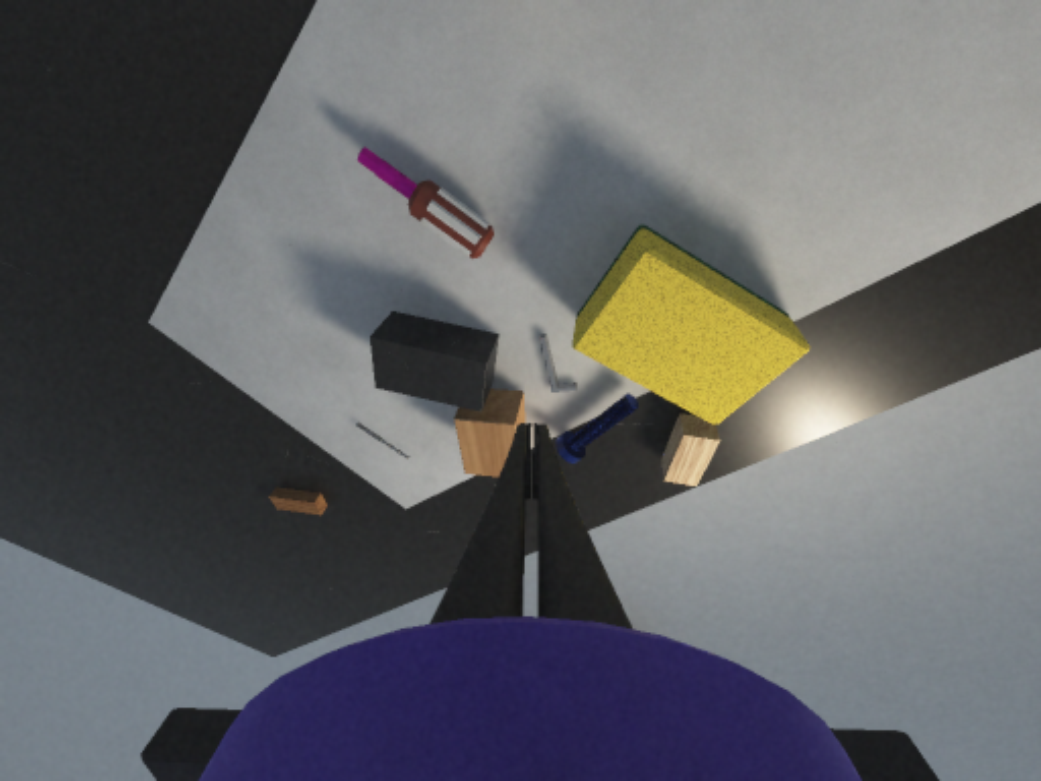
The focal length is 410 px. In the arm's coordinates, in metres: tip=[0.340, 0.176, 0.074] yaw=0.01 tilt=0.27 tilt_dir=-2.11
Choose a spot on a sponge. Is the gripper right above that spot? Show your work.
Sponge: at (684, 328)
Where the gripper would land: (564, 279)
Offset right in the picture ≈ 0.062 m
Offset up in the picture ≈ -0.007 m
Picture right, in the arm's axes = (cos(yaw), sin(yaw)) = (cos(0.01), sin(0.01)) = (1.000, 0.010)
Picture up, in the arm's axes = (-sin(yaw), cos(yaw)) = (-0.010, 1.000)
Move = offset right × picture right + offset up × picture up = 0.062 × (1.000, 0.010) + (-0.007) × (-0.010, 1.000) = (0.062, -0.006) m
Target = tip + move = (0.340, 0.176) + (0.062, -0.006) = (0.402, 0.170) m
Distance to move = √(0.062² + (-0.006)²) = 0.062 m
Lined up (within 0.02 m)? 0.062 ≥ 0.02, so no
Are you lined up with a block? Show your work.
Block: at (434, 361)
Where the gripper would land: (564, 279)
Offset right in the picture ≈ -0.072 m
Offset up in the picture ≈ -0.041 m
Picture right, in the arm's axes = (cos(yaw), sin(yaw)) = (cos(0.01), sin(0.01)) = (1.000, 0.010)
Picture up, in the arm's axes = (-sin(yaw), cos(yaw)) = (-0.010, 1.000)
Move = offset right × picture right + offset up × picture up = -0.072 × (1.000, 0.010) + (-0.041) × (-0.010, 1.000) = (-0.072, -0.042) m
Target = tip + move = (0.340, 0.176) + (-0.072, -0.042) = (0.268, 0.134) m
Distance to move = √((-0.072)² + (-0.042)²) = 0.083 m
Lined up (within 0.02 m)? 0.083 ≥ 0.02, so no
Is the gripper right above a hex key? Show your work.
Hex key: at (552, 367)
Where the gripper would land: (564, 279)
Offset right in the picture ≈ -0.005 m
Offset up in the picture ≈ -0.059 m
Picture right, in the arm's axes = (cos(yaw), sin(yaw)) = (cos(0.01), sin(0.01)) = (1.000, 0.010)
Picture up, in the arm's axes = (-sin(yaw), cos(yaw)) = (-0.010, 1.000)
Move = offset right × picture right + offset up × picture up = -0.005 × (1.000, 0.010) + (-0.059) × (-0.010, 1.000) = (-0.004, -0.059) m
Target = tip + move = (0.340, 0.176) + (-0.004, -0.059) = (0.336, 0.117) m
Distance to move = √((-0.004)² + (-0.059)²) = 0.059 m
Lined up (within 0.02 m)? 0.059 ≥ 0.02, so no
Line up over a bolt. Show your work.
Bolt: at (574, 444)
Where the gripper would land: (564, 279)
Offset right in the picture ≈ 0.015 m
Offset up in the picture ≈ -0.116 m
Picture right, in the arm's axes = (cos(yaw), sin(yaw)) = (cos(0.01), sin(0.01)) = (1.000, 0.010)
Picture up, in the arm's axes = (-sin(yaw), cos(yaw)) = (-0.010, 1.000)
Move = offset right × picture right + offset up × picture up = 0.015 × (1.000, 0.010) + (-0.116) × (-0.010, 1.000) = (0.016, -0.116) m
Target = tip + move = (0.340, 0.176) + (0.016, -0.116) = (0.356, 0.060) m
Distance to move = √(0.016² + (-0.116)²) = 0.117 m
Already lined up (within 0.02 m)? 0.117 ≥ 0.02, so no
